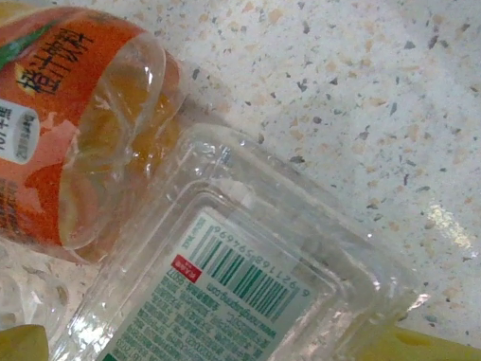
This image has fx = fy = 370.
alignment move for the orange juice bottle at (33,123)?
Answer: Left by 3.1 cm; up by 5.5 cm.
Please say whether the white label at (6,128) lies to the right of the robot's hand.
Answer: No.
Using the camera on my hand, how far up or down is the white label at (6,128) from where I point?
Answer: Up by 5.4 cm.
